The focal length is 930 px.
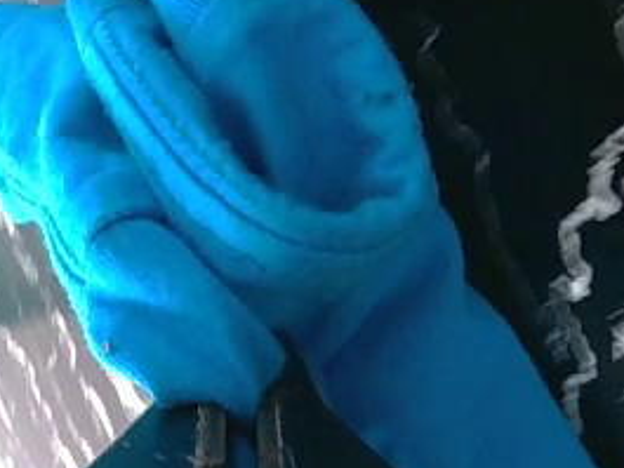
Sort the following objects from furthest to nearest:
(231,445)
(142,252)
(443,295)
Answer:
(443,295)
(142,252)
(231,445)

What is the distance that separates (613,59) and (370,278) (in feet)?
0.149

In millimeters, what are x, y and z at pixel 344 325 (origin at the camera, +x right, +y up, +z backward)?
(5, -13, -133)

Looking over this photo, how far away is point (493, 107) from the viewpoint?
0.152 meters

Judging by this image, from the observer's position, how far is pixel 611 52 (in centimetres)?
13.0

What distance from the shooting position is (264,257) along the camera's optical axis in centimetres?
11.9

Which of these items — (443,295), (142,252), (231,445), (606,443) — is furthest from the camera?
(606,443)

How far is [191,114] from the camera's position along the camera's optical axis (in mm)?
122

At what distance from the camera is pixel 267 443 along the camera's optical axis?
9.6 centimetres

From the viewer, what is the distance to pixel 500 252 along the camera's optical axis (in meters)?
0.167

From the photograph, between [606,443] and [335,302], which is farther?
[606,443]

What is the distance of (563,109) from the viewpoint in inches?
5.56

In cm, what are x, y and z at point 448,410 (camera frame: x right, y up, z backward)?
(2.1, -2.7, -14.5)

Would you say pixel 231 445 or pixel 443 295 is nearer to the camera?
pixel 231 445

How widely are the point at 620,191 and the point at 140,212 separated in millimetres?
71

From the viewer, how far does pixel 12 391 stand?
57.8 centimetres

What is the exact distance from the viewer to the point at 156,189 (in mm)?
121

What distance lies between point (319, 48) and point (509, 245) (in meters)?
0.055

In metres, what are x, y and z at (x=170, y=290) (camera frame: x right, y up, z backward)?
(-0.018, -0.007, -0.114)

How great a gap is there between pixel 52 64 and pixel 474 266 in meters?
0.086

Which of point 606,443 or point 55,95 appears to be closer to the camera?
point 55,95

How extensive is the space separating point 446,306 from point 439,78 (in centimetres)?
4.0
